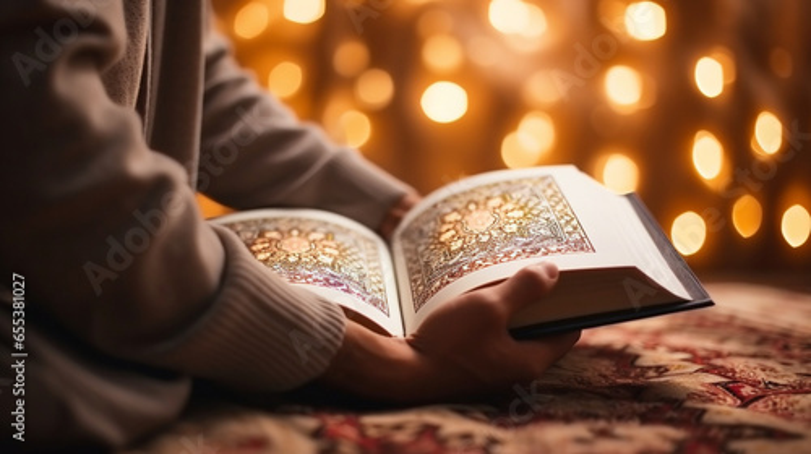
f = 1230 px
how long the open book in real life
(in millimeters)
I'd put the open book at 300 mm.
